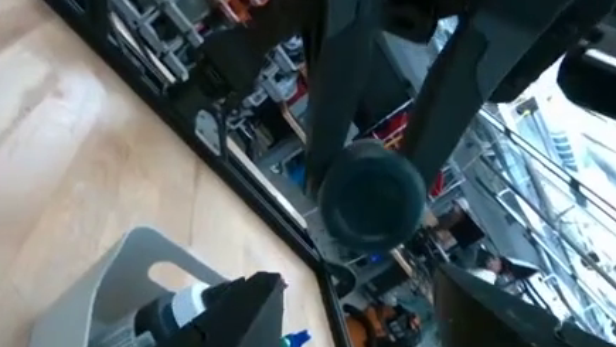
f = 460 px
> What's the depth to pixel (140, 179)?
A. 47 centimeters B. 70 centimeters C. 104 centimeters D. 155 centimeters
A. 47 centimeters
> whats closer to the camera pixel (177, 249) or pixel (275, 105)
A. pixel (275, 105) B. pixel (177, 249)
B. pixel (177, 249)
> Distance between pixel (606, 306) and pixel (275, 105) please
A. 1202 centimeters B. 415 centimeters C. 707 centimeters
B. 415 centimeters
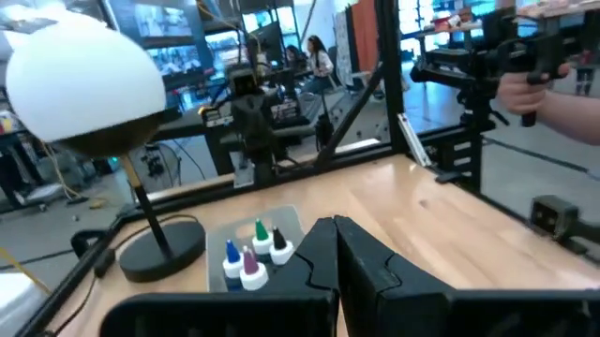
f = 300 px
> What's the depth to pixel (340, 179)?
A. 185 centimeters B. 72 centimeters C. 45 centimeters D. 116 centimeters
B. 72 centimeters
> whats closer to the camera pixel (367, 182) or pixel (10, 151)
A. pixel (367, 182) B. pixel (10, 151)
A. pixel (367, 182)
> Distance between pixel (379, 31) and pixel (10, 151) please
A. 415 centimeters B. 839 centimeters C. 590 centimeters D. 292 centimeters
A. 415 centimeters
